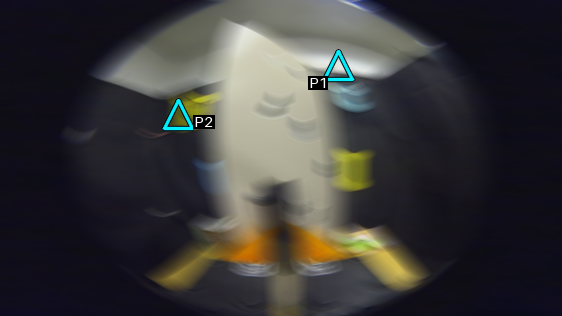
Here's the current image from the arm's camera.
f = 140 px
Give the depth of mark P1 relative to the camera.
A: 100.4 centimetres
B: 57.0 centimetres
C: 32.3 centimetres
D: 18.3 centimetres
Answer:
A: 100.4 centimetres
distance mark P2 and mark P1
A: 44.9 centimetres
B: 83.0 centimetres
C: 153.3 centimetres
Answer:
C: 153.3 centimetres
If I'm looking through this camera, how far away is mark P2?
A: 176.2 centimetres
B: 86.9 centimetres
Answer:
B: 86.9 centimetres
